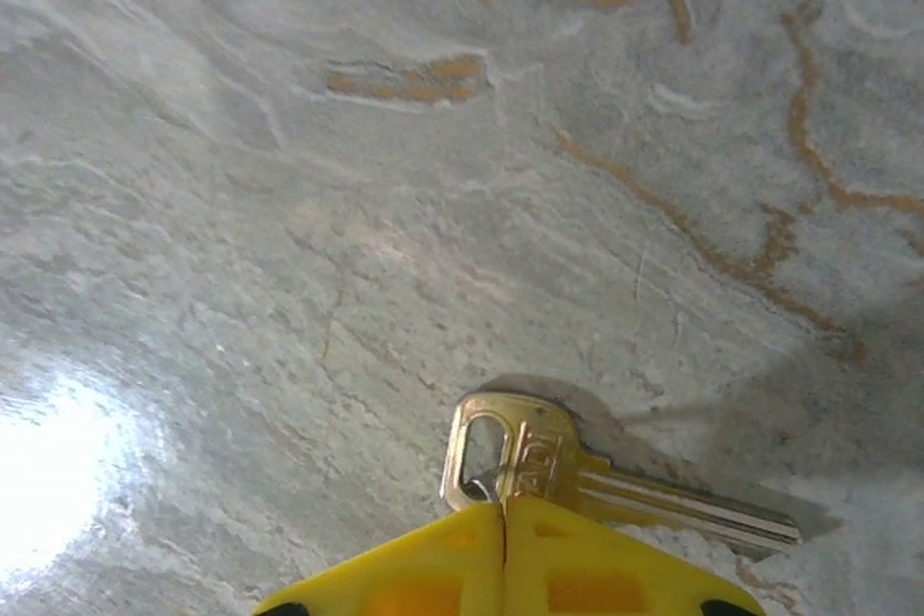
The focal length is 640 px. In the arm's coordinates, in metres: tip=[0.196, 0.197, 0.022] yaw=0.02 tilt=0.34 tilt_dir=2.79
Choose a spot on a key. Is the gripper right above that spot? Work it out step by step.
Key: pixel (549, 463)
Where the gripper would land: (518, 504)
Offset right in the image ≈ 0.004 m
Offset up in the image ≈ 0.008 m
Image right, in the arm's axes = (cos(yaw), sin(yaw)) = (cos(0.02), sin(0.02)) = (1.000, 0.020)
Image up, in the arm's axes = (-sin(yaw), cos(yaw)) = (-0.020, 1.000)
Move = offset right × image right + offset up × image up = 0.004 × (1.000, 0.020) + 0.008 × (-0.020, 1.000) = (0.004, 0.008) m
Goal = tip + move = (0.196, 0.197) + (0.004, 0.008) = (0.200, 0.205) m
Distance to move = √(0.004² + 0.008²) = 0.009 m
Lined up (within 0.02 m)? 0.009 < 0.02, so yes
